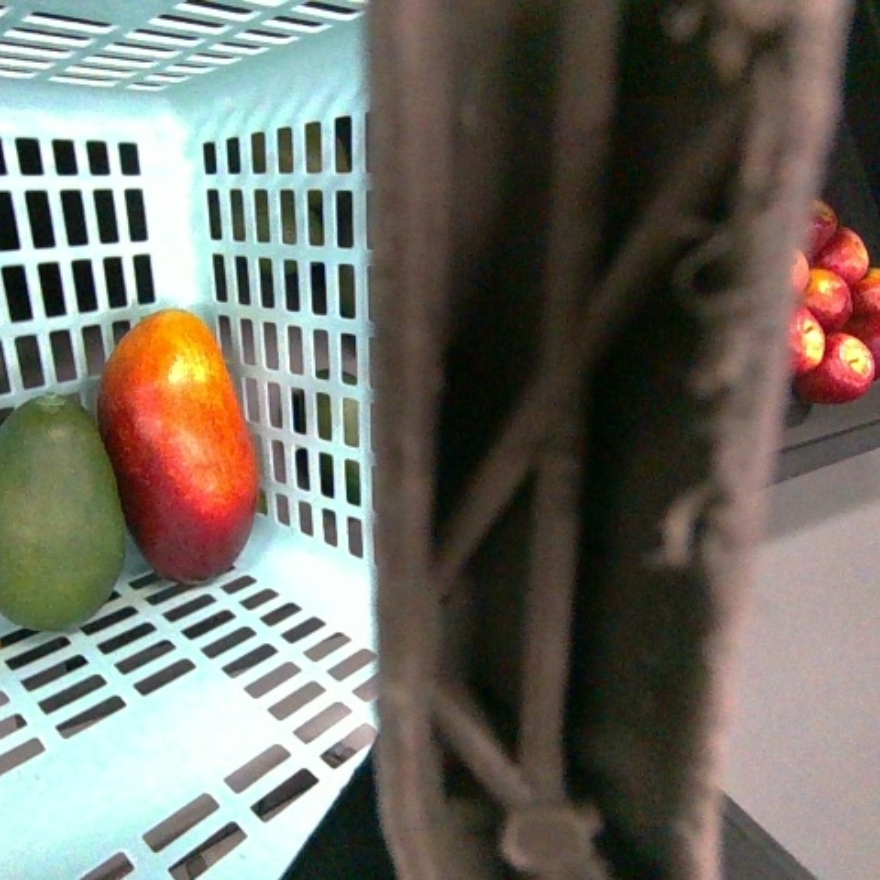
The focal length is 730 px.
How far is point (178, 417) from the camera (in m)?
0.28
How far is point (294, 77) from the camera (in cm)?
25.6
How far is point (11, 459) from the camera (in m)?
0.26
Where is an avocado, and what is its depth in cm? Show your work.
Position in the image: (44, 512)
Edges: (16, 409), (67, 630)
Apparent size = √((67 − 16)² + (630 − 409)²) = 227 px
Physical size ≈ 8.6 cm
Depth = focal length × physical size ÷ apparent size = 730 × 8.6 ÷ 227 = 27.7 cm
